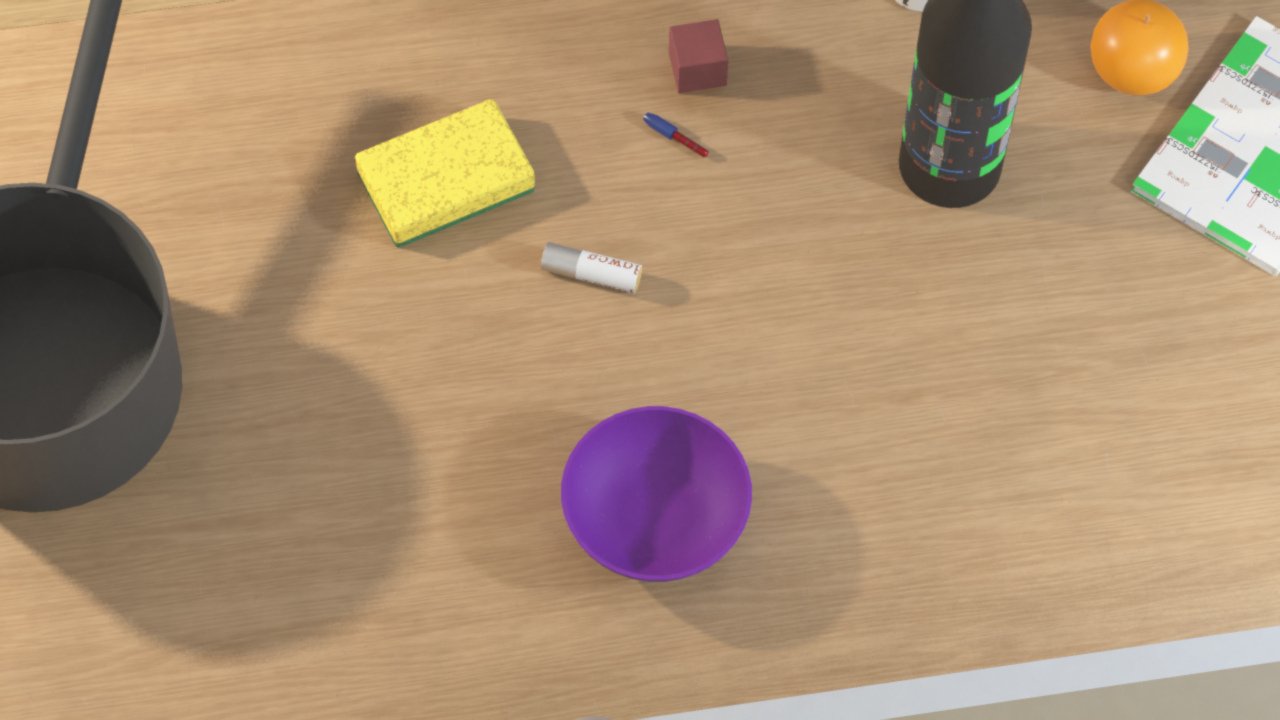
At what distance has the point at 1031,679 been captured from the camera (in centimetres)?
176.6

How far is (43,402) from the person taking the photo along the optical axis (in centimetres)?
232.0

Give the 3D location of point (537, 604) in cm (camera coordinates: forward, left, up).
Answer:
(225.9, 7.0, -16.7)

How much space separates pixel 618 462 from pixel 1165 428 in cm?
38.7

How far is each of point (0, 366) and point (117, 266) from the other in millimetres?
108

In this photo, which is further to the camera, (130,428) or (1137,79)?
(1137,79)

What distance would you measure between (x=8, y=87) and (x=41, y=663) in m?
0.46

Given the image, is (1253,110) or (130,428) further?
(1253,110)

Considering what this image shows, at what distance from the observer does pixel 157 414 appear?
2270 mm

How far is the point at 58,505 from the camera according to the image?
2.28 meters

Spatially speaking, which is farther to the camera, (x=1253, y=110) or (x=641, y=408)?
(x=1253, y=110)

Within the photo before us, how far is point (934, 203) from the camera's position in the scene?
2.40m

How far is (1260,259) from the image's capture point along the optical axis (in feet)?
7.80

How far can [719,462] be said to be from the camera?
2288mm

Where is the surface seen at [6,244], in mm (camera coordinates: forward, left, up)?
(2332, 447, 82)

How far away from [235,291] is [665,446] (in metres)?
0.33

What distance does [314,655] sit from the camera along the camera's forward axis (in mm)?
2239
